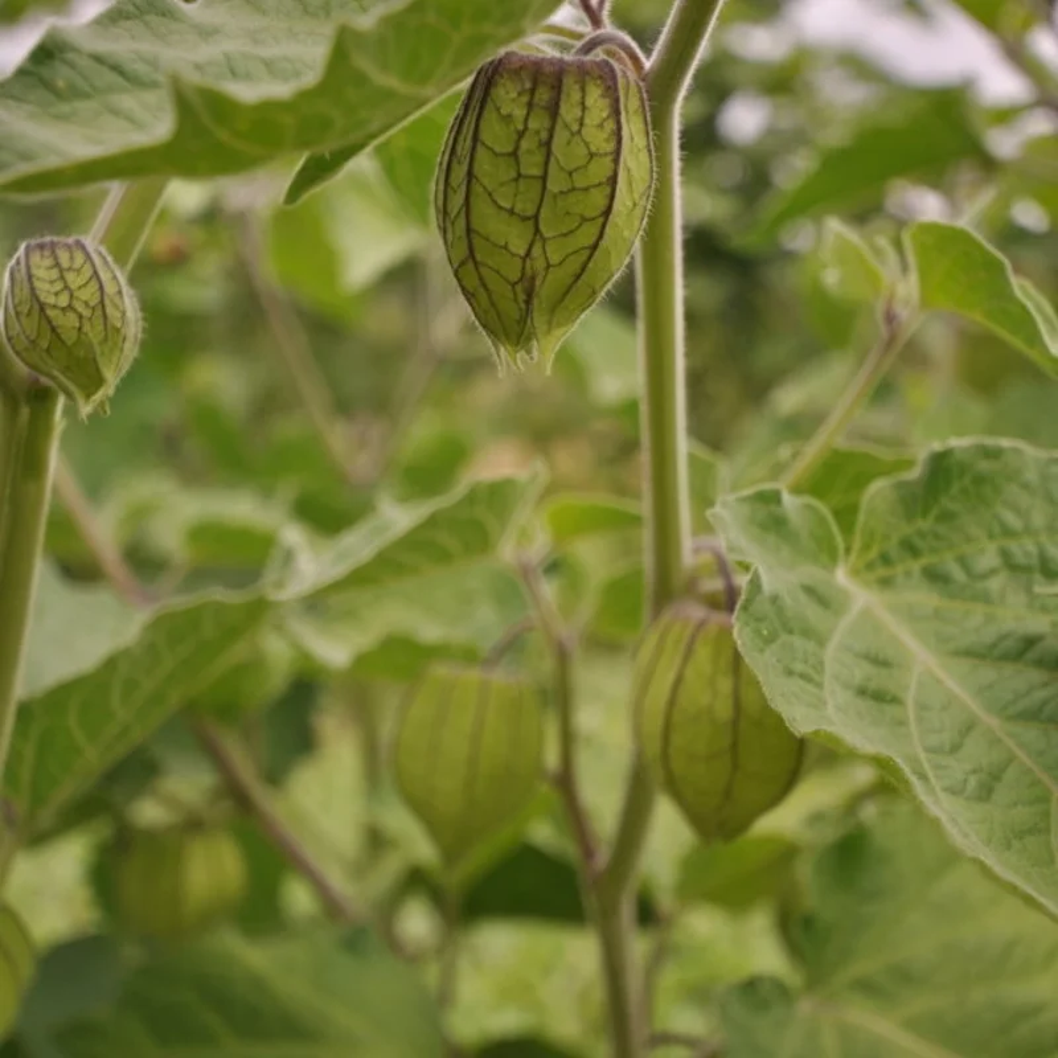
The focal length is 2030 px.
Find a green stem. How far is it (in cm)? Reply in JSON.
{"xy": [852, 397], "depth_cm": 32.6}
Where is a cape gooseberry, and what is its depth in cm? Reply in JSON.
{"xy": [544, 191], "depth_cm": 24.9}
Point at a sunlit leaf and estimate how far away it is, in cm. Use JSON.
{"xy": [415, 574], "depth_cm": 35.6}
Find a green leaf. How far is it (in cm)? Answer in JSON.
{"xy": [121, 702], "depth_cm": 32.4}
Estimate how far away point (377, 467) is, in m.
0.60
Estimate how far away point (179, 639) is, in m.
0.32
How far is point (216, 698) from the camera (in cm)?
41.0
